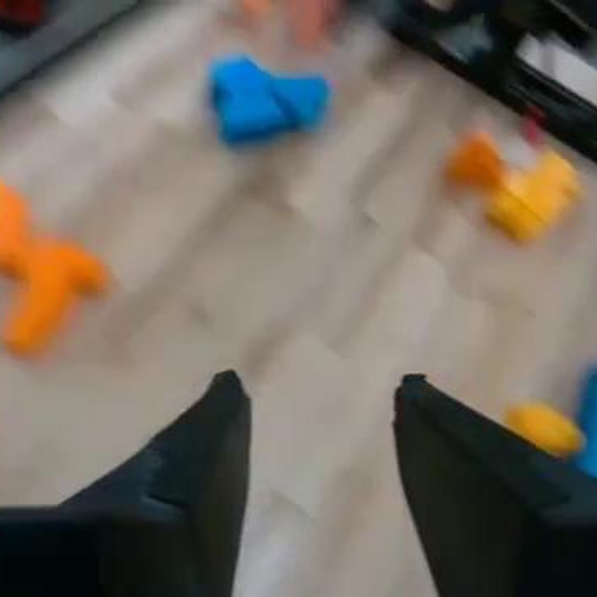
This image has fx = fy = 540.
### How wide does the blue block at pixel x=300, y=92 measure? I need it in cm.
5.3 cm

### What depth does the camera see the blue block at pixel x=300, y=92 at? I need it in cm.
57.4 cm

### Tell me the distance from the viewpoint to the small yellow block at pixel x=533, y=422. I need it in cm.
46.0 cm

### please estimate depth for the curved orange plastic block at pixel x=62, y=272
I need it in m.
0.428 m

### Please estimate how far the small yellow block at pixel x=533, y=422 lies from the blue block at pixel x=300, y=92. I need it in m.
0.398 m

